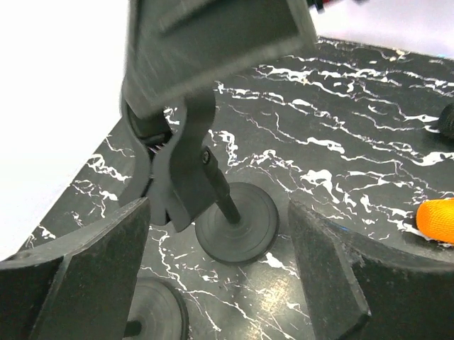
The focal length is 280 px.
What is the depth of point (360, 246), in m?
0.084
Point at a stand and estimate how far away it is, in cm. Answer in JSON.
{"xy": [179, 175], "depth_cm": 16.3}
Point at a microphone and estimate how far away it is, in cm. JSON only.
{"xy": [435, 212], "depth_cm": 28.6}
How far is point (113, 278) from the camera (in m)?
0.101
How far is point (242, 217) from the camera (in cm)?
35.3
